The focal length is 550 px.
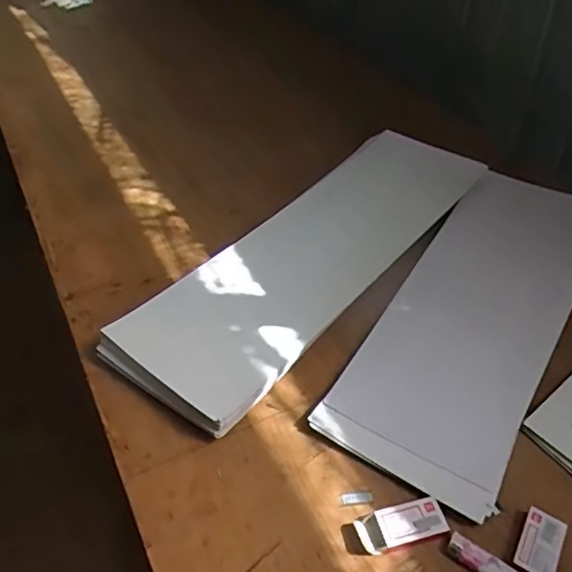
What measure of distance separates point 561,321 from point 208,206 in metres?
0.66

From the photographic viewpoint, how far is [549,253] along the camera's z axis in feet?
2.90

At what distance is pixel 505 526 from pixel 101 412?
0.47 metres

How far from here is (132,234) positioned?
893 mm

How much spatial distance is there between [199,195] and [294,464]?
611mm

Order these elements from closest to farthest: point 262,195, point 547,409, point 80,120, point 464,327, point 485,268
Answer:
point 547,409 < point 464,327 < point 485,268 < point 262,195 < point 80,120

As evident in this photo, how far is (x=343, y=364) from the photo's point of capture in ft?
2.34

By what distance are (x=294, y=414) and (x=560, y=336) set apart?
1.271ft

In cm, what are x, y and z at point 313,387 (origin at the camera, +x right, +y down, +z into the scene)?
(3.4, 12.9, 69.3)

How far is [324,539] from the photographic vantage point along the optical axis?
22.07 inches

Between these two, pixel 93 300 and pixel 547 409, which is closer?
pixel 547 409

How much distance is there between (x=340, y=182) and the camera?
97.2 cm

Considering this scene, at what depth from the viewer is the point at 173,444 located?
0.64m

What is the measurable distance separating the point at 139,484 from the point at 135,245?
41.1 centimetres

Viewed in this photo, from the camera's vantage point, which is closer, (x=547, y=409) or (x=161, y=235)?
(x=547, y=409)

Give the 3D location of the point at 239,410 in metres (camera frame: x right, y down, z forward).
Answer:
(-0.055, 0.145, 0.641)

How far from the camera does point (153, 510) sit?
57.7 cm

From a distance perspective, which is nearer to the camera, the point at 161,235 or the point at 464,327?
the point at 464,327

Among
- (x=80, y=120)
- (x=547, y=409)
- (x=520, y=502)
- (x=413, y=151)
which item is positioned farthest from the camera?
(x=80, y=120)

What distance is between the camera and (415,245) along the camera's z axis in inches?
34.20

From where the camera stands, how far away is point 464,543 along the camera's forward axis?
0.55 metres

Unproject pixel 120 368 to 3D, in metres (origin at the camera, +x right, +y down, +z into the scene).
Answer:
(-0.214, 0.106, 0.708)

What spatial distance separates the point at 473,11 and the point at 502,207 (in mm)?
558
